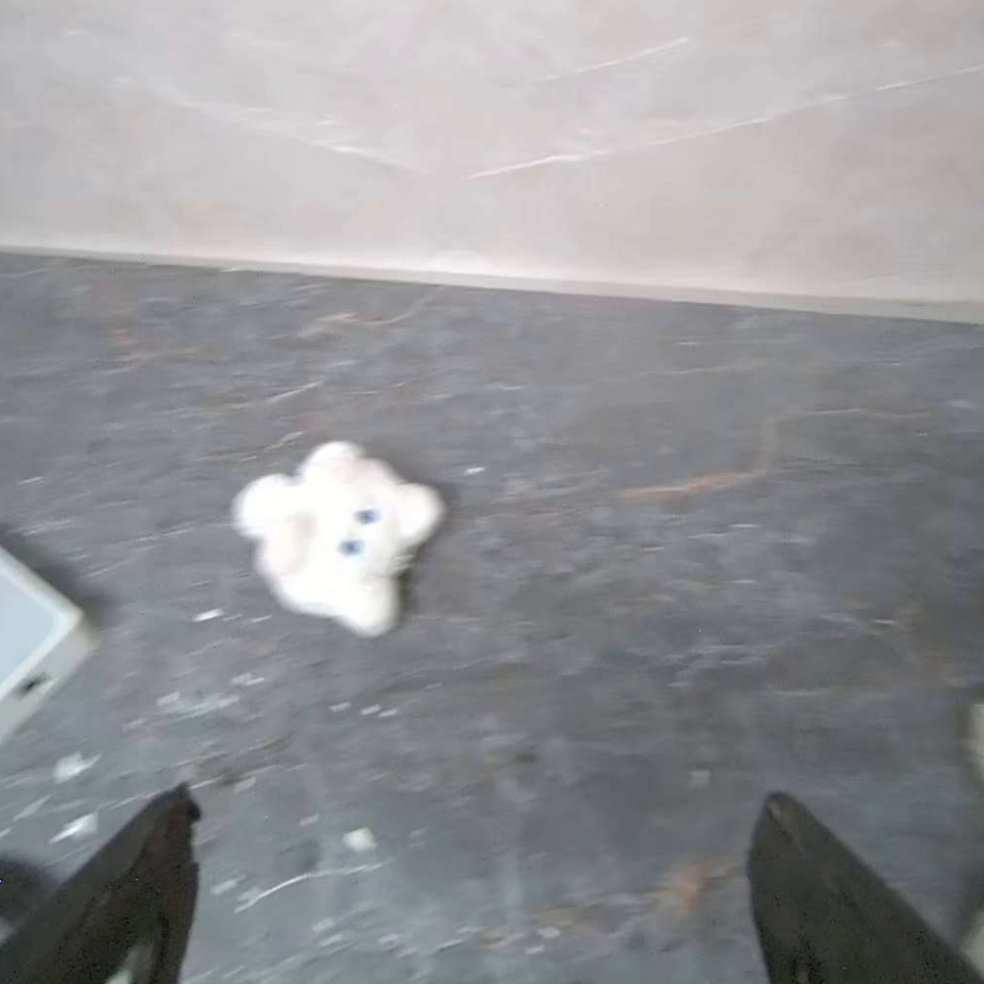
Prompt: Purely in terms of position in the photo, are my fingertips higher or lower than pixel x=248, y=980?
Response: higher

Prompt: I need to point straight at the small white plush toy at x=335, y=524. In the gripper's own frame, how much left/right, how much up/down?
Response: 2.4 inches left, 3.0 inches down

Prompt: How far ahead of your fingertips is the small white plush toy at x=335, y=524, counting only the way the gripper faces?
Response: approx. 7.4 inches

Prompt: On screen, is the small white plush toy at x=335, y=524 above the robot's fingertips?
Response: yes

